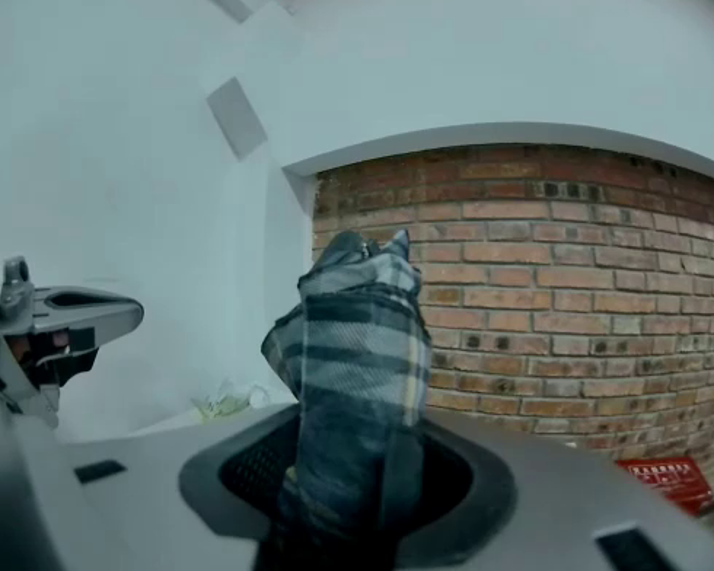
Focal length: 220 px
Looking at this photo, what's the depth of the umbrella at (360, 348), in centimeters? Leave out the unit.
8.1

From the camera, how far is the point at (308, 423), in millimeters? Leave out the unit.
80

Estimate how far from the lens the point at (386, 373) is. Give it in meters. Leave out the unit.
0.079

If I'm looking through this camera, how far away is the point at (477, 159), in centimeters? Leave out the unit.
54.6

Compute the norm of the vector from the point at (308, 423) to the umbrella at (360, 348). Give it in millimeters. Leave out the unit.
40

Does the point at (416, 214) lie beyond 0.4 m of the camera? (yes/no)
yes

